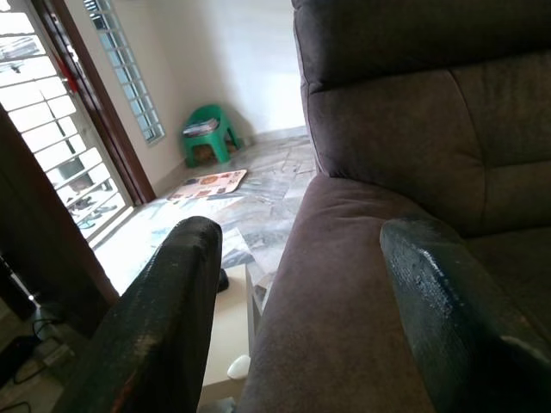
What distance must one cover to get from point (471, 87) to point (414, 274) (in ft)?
2.212

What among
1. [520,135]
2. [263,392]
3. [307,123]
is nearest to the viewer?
[263,392]

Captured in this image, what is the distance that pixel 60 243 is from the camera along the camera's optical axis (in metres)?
0.857

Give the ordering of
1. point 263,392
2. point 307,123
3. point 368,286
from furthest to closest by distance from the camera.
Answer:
point 307,123 → point 368,286 → point 263,392

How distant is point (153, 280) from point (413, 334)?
0.059 m

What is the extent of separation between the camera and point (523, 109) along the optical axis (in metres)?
0.608

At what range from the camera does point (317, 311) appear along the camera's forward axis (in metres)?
0.388

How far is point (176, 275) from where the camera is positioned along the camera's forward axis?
0.067 m

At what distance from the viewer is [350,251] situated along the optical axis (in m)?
0.483

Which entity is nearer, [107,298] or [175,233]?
[175,233]

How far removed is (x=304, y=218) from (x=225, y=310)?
31.9cm

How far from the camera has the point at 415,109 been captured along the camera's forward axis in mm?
642

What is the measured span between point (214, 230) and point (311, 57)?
676 millimetres

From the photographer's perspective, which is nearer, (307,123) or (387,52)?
(387,52)

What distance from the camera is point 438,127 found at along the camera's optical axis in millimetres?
634

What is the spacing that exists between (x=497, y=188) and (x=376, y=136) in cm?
23.8

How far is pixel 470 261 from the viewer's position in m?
0.068

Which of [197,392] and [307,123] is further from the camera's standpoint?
[307,123]

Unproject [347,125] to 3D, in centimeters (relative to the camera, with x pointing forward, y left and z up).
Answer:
(67.7, -13.8, 15.0)

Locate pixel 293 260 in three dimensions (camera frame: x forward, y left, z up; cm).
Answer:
(51.2, -2.5, -8.5)

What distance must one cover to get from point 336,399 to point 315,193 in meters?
0.456

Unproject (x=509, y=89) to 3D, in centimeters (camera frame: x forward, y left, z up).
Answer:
(61.3, -41.2, 19.9)

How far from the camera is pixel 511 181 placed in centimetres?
62.6
